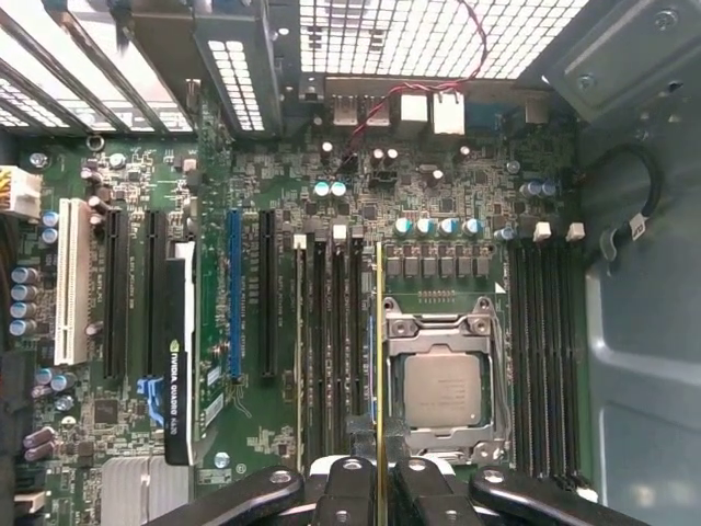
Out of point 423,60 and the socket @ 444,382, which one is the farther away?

the socket @ 444,382

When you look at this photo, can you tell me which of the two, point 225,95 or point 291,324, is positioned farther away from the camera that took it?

point 291,324

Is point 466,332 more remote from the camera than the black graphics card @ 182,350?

yes

